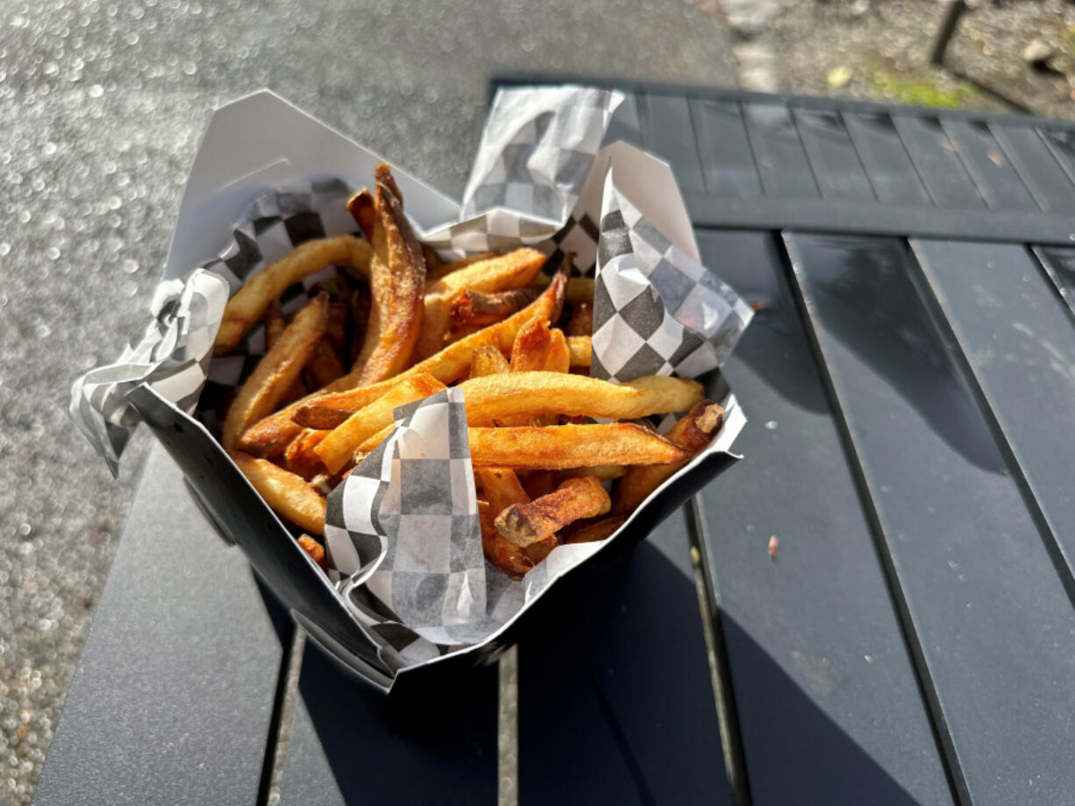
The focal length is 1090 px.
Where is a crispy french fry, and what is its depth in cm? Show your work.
Pixel: (362, 397)
Opposite edges: (243, 445), (562, 297)
Size in pixels = √((562 − 243)² + (445 − 297)²) = 352 px
True size ≈ 9.3 cm
Depth = focal length × true size ÷ size in pixels = 1090 × 9.3 ÷ 352 = 28.8 cm
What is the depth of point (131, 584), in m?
0.32
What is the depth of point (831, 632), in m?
0.33
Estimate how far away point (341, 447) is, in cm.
27.5
